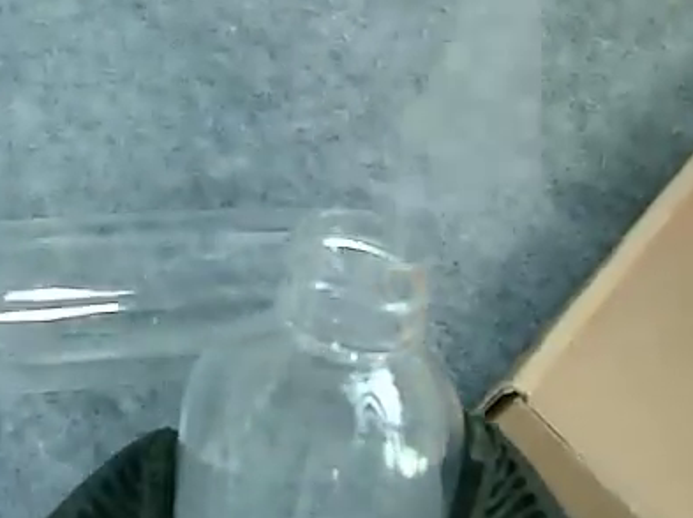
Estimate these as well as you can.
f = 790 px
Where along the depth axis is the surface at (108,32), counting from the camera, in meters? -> 0.258 metres
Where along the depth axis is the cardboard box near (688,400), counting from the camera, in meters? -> 0.230 metres
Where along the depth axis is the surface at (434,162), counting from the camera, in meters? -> 0.255 metres
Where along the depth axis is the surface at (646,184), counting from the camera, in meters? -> 0.266 metres
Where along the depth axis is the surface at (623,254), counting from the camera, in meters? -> 0.201 metres
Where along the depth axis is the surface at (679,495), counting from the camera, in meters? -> 0.215 metres
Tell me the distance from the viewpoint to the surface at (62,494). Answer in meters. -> 0.190 metres
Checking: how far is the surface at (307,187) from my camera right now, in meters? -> 0.243 metres
